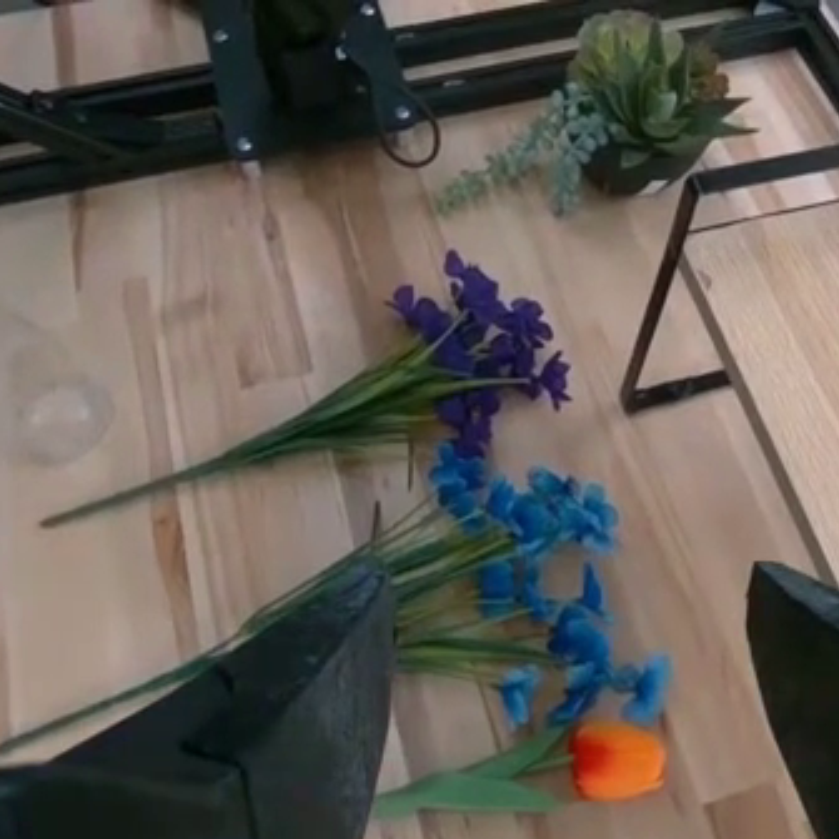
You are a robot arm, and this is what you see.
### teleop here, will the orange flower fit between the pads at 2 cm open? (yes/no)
no

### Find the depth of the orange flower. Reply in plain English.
Roughly 36.9 cm from the viewpoint.

